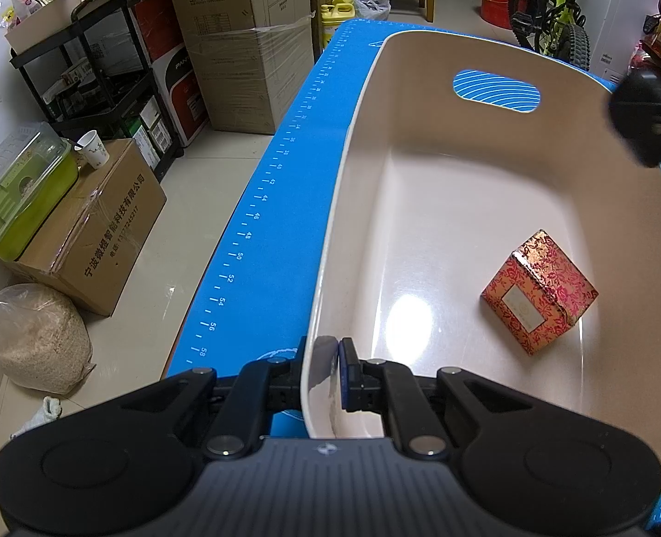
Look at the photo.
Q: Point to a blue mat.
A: 281,183
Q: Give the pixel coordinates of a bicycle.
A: 553,13
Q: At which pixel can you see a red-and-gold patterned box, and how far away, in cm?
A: 539,292, 18.1 cm
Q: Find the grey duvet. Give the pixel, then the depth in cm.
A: Not in the image.
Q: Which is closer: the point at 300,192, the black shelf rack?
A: point at 300,192
